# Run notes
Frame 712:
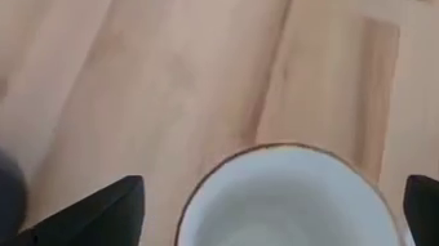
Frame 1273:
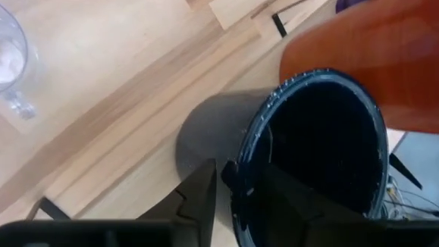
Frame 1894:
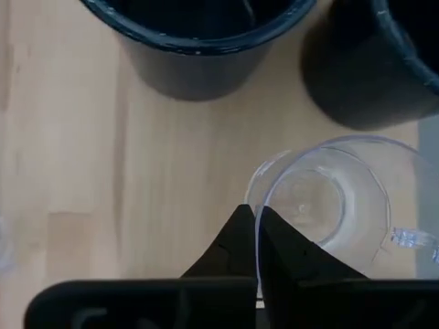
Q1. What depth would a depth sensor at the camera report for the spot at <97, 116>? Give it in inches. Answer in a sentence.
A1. The camera sees the spot at <97, 116> at a depth of 13 inches.

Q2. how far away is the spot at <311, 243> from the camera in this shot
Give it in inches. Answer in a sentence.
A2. From the lens, the spot at <311, 243> is about 3 inches away.

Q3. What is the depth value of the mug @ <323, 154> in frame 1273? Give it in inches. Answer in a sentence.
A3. From the lens, the mug @ <323, 154> in frame 1273 is about 6 inches away.

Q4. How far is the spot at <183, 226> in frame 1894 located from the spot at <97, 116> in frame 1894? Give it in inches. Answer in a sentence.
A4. Measured in 3D, the distance from the spot at <183, 226> in frame 1894 to the spot at <97, 116> in frame 1894 is 8 inches.

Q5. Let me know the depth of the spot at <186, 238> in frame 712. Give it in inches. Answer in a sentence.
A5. The estimated depth of the spot at <186, 238> in frame 712 from the camera is 6 inches.

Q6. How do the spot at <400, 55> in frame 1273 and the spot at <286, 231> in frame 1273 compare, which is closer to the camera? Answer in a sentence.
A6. Of the spot at <400, 55> in frame 1273 and the spot at <286, 231> in frame 1273, the lower depth value goes to the spot at <286, 231> in frame 1273.

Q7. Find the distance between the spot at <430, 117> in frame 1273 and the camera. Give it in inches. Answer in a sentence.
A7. The estimated depth of the spot at <430, 117> in frame 1273 from the camera is 5 inches.

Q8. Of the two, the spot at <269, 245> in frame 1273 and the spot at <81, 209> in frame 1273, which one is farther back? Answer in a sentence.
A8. Given the spot at <269, 245> in frame 1273 and the spot at <81, 209> in frame 1273, the farther one from the lens is the spot at <81, 209> in frame 1273.

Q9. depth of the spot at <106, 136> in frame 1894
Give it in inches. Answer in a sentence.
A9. The picture puts the spot at <106, 136> in frame 1894 at a depth of 13 inches.

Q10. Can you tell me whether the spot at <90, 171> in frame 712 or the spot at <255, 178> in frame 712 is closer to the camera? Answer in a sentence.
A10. The spot at <90, 171> in frame 712 and the spot at <255, 178> in frame 712 differ in depth, and the closer of them is the spot at <255, 178> in frame 712.

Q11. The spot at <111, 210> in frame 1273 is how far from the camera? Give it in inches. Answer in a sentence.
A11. The estimated depth of the spot at <111, 210> in frame 1273 from the camera is 11 inches.

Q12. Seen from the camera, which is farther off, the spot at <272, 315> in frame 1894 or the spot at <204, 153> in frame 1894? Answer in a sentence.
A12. Checking the spot at <272, 315> in frame 1894 against the spot at <204, 153> in frame 1894, the farther from the camera turns out to be the spot at <204, 153> in frame 1894.

